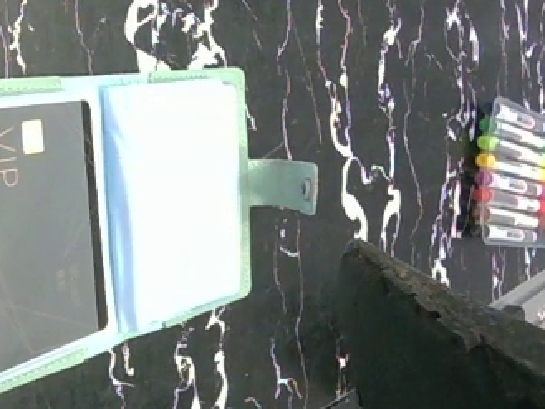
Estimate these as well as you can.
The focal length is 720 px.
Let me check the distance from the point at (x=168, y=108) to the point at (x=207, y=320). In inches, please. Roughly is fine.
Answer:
Around 4 in, point to point.
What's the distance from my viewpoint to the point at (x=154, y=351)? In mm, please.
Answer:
297 mm.
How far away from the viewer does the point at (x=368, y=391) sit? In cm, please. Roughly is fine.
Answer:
I'd estimate 14 cm.
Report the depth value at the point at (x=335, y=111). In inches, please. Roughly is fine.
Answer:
The depth is 15 in.
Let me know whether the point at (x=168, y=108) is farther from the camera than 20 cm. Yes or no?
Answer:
Yes.
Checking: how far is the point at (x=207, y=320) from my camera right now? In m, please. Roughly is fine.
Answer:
0.32 m.
